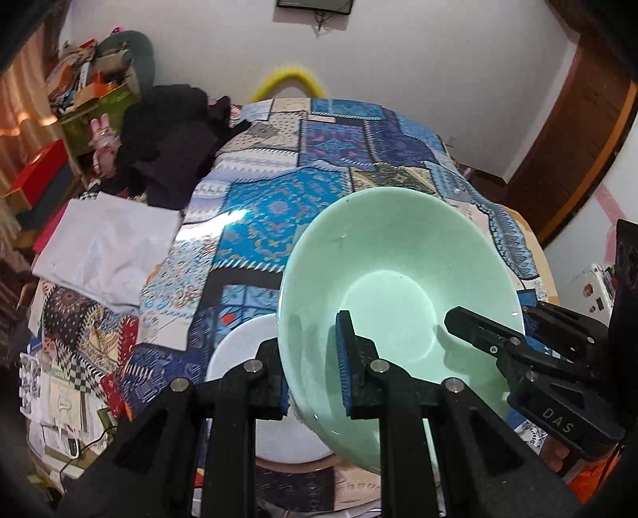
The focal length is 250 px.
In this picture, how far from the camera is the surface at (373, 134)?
66.0 cm from the camera.
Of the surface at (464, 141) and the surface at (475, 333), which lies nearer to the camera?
It looks like the surface at (475, 333) is nearer.
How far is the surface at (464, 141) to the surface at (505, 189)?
About 78.1 cm, straight-line.
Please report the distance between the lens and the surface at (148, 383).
Maybe 20.1 cm.
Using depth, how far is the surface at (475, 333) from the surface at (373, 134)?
Best guess: 69.3 cm.
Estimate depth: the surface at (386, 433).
Somewhere near 4.9 cm.
